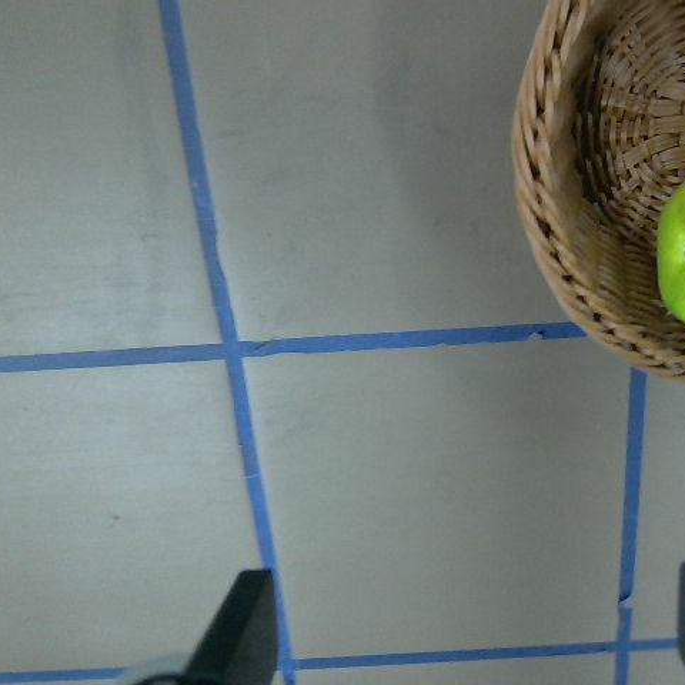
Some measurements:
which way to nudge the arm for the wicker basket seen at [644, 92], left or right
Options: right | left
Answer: right
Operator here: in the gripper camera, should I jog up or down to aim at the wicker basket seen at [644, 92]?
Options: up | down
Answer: up
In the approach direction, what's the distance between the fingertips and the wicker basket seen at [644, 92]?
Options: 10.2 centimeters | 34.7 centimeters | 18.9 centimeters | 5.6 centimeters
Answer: 18.9 centimeters
